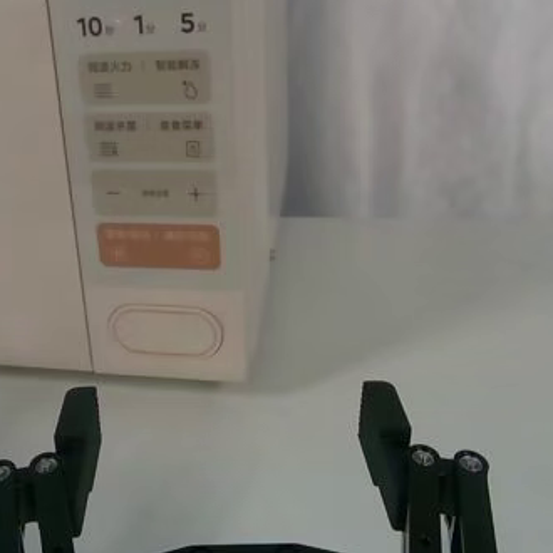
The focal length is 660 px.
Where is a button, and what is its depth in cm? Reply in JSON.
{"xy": [144, 327], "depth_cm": 32.6}
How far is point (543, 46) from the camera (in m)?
0.554
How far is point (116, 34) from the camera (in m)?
0.278
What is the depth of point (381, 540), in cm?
25.6
